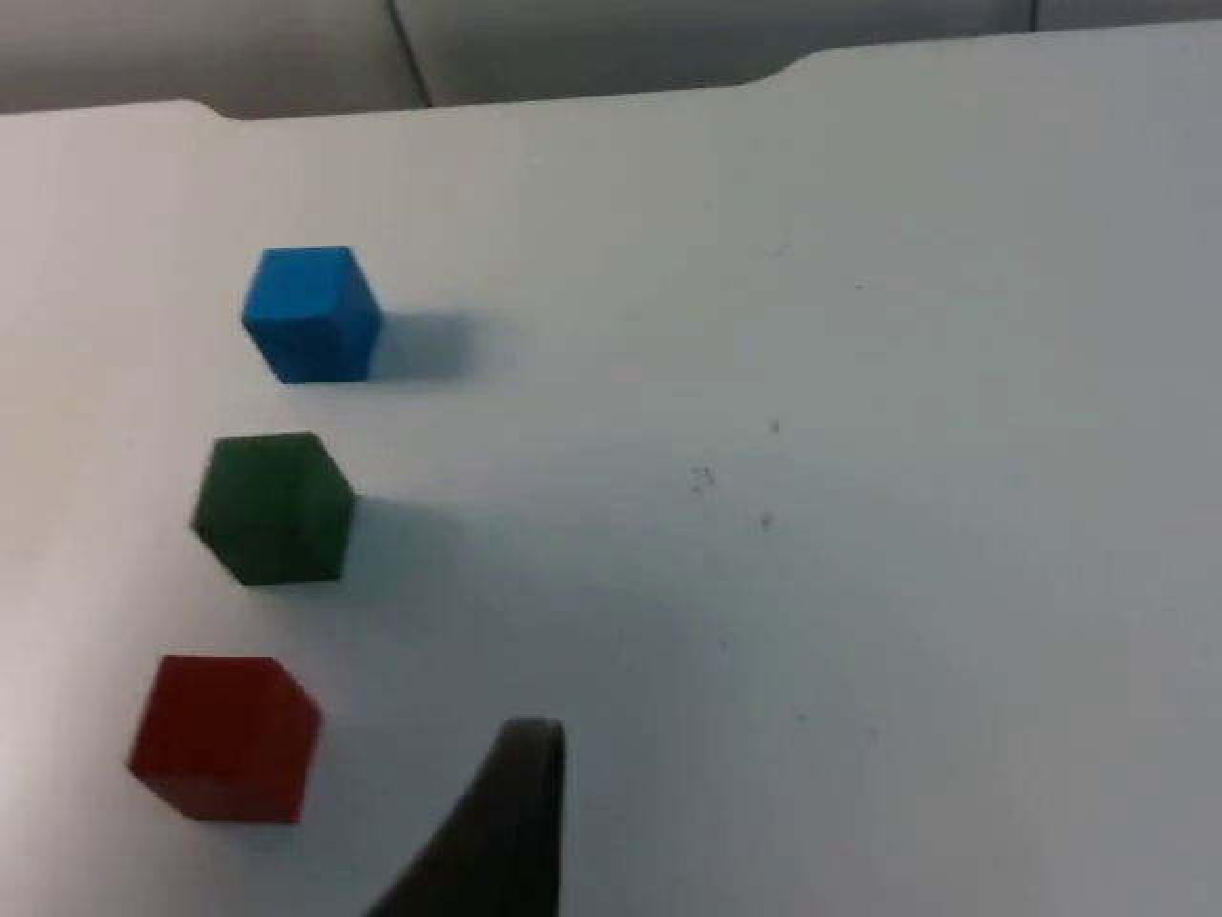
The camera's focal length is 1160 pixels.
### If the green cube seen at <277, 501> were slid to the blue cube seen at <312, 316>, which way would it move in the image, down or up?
Up

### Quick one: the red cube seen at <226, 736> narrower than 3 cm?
No

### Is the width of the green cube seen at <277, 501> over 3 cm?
Yes

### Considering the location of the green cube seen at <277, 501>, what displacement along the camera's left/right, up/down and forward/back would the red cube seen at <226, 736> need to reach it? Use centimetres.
0.1 cm to the right, 8.9 cm up, 6.3 cm forward

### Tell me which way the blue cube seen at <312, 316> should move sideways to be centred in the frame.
Right

